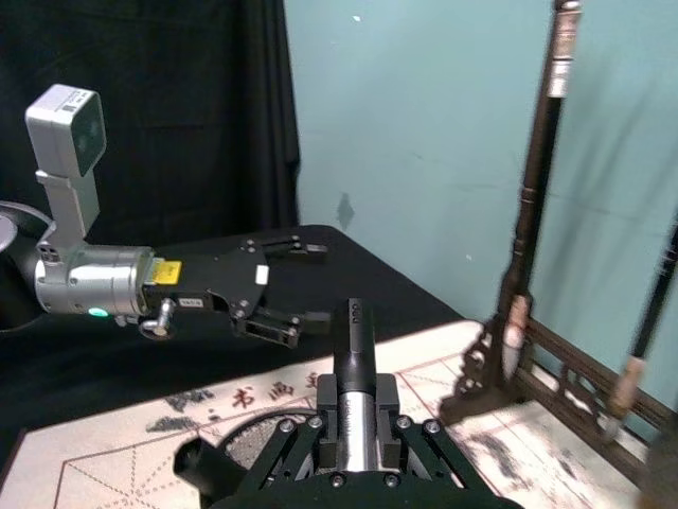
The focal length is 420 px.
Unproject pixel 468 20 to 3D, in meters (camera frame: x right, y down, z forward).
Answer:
(0.140, -0.256, 0.449)

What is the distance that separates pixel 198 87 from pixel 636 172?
727 millimetres

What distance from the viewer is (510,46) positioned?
412 mm

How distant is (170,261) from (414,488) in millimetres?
282

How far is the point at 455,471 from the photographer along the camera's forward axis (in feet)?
0.408

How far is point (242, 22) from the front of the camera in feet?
2.524

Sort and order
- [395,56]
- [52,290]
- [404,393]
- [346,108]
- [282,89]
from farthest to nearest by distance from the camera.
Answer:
[282,89] > [346,108] > [395,56] > [404,393] > [52,290]

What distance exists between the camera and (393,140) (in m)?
0.597

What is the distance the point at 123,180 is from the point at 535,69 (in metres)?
0.694

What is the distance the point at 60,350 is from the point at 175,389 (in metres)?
0.155

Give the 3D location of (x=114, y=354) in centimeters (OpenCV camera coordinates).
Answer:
(-23.9, 10.5, 43.9)

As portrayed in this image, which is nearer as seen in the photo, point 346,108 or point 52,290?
point 52,290

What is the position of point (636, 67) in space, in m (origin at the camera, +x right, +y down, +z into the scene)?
(0.229, -0.146, 0.319)

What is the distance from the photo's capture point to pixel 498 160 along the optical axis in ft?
1.466

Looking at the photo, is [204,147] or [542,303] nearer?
[542,303]

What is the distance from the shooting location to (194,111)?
797mm

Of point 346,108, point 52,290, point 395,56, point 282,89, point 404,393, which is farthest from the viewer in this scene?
point 282,89

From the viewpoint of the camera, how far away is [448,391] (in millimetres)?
403

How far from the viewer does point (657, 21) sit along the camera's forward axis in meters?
0.304

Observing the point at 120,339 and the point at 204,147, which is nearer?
the point at 120,339

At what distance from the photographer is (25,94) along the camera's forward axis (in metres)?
0.639

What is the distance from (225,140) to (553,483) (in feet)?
2.575

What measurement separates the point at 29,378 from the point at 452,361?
43.0cm
